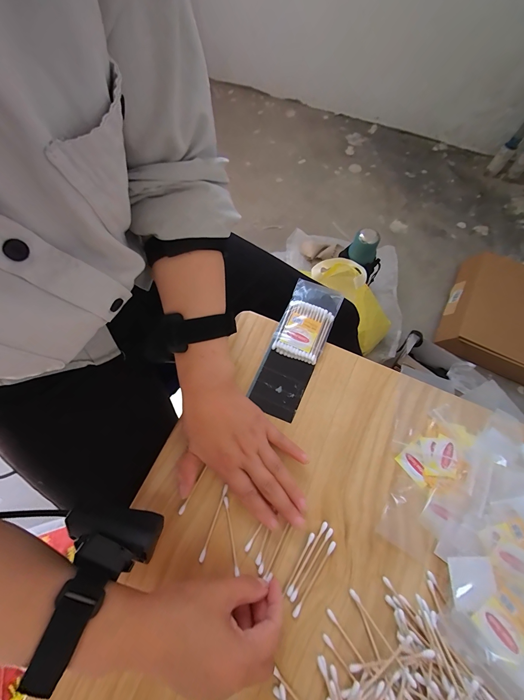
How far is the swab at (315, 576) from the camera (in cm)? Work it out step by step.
Edge pixels: (334, 541), (293, 617)
Physical span ≈ 8.2 cm
Span in the image = √((334 − 293)² + (617 − 541)²) = 86 px
Focal length ≈ 290 px
Distance from the camera = focal length × physical span / span in the image = 290 × 8.2 / 86 = 27.7 cm
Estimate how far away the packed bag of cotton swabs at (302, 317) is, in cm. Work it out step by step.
Edge pixels: (322, 285), (291, 358)
Physical span ≈ 10.1 cm
Span in the image = √((322 − 291)² + (358 − 285)²) = 79 px
Distance from the camera = focal length × physical span / span in the image = 290 × 10.1 / 79 = 37.1 cm
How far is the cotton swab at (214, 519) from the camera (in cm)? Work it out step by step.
Edge pixels: (226, 485), (200, 563)
Physical span ≈ 8.3 cm
Span in the image = √((226 − 200)² + (563 − 485)²) = 82 px
Distance from the camera = focal length × physical span / span in the image = 290 × 8.3 / 82 = 29.4 cm
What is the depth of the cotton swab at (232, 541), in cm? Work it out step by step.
Edge pixels: (225, 496), (237, 577)
Physical span ≈ 8.1 cm
Span in the image = √((237 − 225)² + (577 − 496)²) = 82 px
Distance from the camera = focal length × physical span / span in the image = 290 × 8.1 / 82 = 28.6 cm
